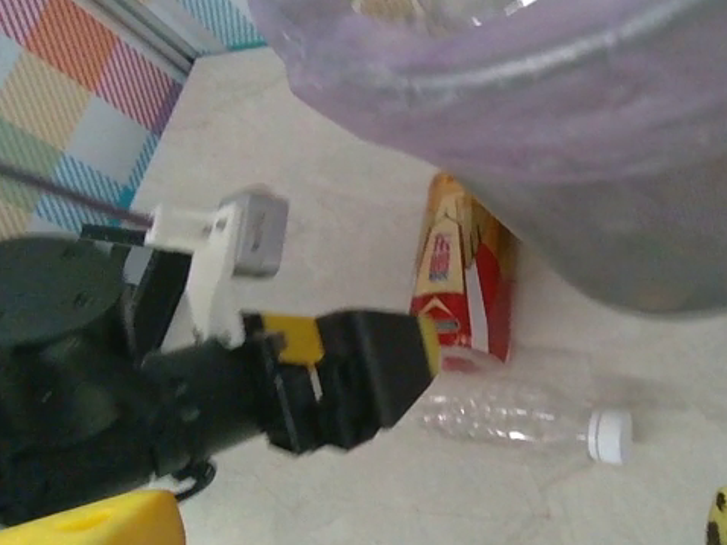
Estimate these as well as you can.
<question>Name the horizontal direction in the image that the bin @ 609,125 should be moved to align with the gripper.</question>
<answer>Left</answer>
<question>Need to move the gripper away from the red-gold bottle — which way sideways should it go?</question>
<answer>Left</answer>
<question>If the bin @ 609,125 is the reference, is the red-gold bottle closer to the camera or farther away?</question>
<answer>Farther</answer>
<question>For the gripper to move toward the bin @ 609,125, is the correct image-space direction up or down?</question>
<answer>Up</answer>
